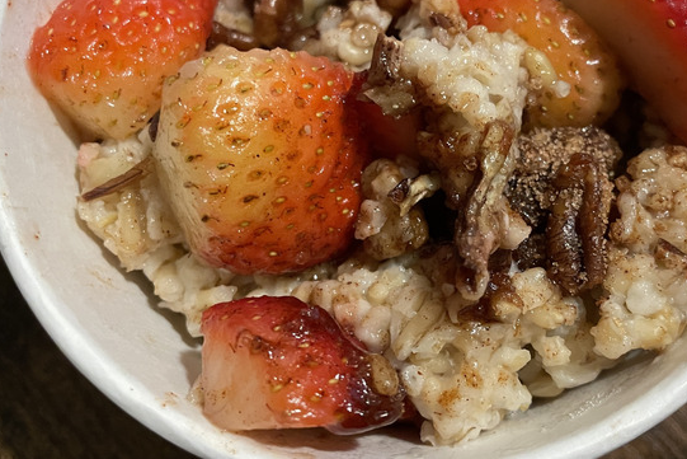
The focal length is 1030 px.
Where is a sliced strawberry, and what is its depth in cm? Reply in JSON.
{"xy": [532, 24], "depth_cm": 14.1}
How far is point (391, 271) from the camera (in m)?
0.137
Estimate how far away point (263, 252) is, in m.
0.136
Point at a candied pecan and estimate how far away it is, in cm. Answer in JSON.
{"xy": [578, 225], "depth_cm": 13.4}
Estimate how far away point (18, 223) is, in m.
0.128
